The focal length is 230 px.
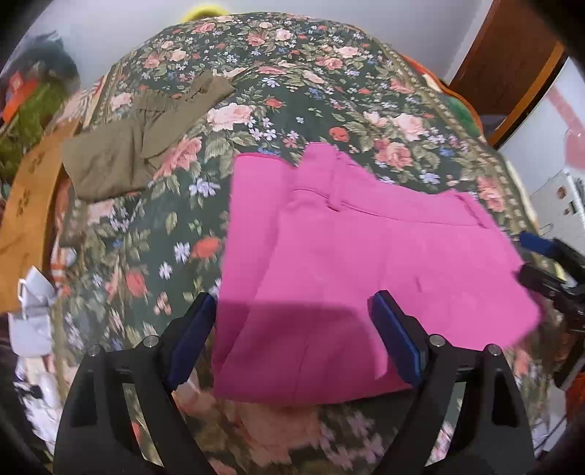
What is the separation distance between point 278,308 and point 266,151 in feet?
0.545

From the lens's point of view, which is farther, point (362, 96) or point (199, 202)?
point (362, 96)

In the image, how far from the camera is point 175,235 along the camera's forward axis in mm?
161

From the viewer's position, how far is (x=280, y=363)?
3.67 inches

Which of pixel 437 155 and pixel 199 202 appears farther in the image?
pixel 437 155

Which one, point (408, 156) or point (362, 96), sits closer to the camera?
point (408, 156)

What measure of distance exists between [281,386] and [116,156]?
370 millimetres

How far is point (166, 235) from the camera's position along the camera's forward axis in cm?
16.0

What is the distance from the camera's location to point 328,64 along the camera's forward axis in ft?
1.194

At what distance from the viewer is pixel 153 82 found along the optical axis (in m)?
0.330

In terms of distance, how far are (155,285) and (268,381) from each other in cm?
10.6

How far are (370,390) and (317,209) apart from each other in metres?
0.112

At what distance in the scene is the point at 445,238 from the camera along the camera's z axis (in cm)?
14.7

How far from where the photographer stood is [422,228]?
14.9cm

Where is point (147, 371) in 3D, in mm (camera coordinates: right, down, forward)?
(-47, 43, 51)

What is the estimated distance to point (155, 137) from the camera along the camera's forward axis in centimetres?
28.3

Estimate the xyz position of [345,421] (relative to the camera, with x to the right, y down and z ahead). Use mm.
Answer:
(25, 92, 80)
